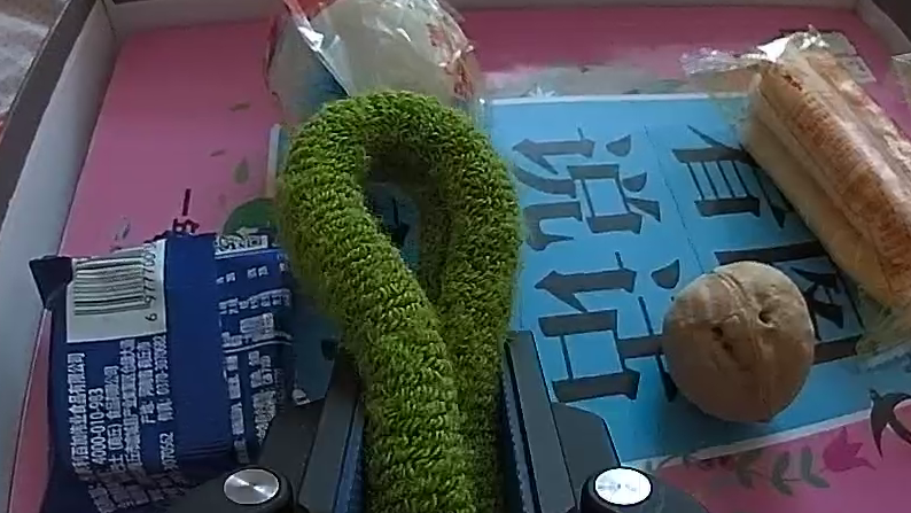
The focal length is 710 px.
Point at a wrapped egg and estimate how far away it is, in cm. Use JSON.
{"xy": [370, 46], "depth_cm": 16.0}
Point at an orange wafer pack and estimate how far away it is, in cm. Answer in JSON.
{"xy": [846, 172], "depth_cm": 16.4}
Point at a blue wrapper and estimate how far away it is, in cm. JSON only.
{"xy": [163, 367], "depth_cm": 12.7}
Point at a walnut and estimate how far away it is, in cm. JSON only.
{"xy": [737, 339], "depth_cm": 13.1}
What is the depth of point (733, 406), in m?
0.133
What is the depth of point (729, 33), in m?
0.244
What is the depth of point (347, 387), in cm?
10.2
